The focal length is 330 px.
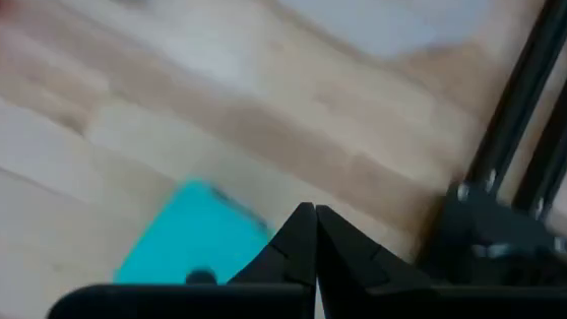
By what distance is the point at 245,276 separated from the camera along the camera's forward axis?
6.2 cm

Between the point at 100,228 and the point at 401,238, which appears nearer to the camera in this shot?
the point at 100,228

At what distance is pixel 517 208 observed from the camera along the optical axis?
0.287 m

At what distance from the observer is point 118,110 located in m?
0.244

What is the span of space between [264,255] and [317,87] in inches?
8.62

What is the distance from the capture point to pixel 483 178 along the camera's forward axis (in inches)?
11.05

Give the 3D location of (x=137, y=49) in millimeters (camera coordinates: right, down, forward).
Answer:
(-109, -82, 247)

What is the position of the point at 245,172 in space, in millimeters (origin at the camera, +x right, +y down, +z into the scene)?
(-30, 10, 261)

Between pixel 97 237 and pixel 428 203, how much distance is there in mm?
268

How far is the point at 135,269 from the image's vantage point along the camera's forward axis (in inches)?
9.55

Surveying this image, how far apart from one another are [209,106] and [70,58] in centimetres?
10.4

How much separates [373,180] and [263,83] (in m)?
0.121

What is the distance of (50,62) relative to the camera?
236 mm

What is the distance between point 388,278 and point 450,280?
23.6 cm

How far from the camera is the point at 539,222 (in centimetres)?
27.8

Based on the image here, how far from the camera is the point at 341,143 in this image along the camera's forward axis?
10.82 inches

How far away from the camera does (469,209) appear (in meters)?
0.266

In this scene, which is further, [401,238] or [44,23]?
[401,238]

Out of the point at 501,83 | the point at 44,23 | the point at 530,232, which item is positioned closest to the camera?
the point at 44,23

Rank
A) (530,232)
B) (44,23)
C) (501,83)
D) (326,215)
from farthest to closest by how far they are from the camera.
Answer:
1. (501,83)
2. (530,232)
3. (44,23)
4. (326,215)

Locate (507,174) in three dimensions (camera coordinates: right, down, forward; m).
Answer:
(0.199, 0.013, 0.292)

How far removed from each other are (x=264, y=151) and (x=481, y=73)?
0.687 feet

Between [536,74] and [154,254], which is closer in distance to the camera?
[154,254]
